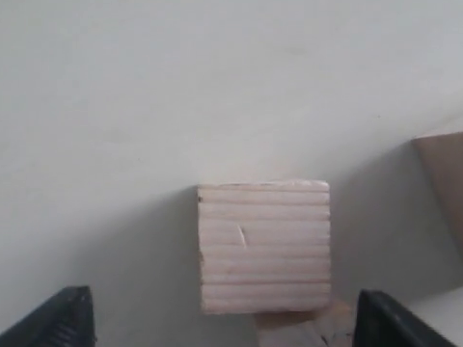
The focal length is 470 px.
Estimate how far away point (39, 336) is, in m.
0.089
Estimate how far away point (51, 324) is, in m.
0.094
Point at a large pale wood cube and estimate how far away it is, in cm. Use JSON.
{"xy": [263, 232], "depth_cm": 17.8}
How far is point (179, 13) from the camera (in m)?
0.222
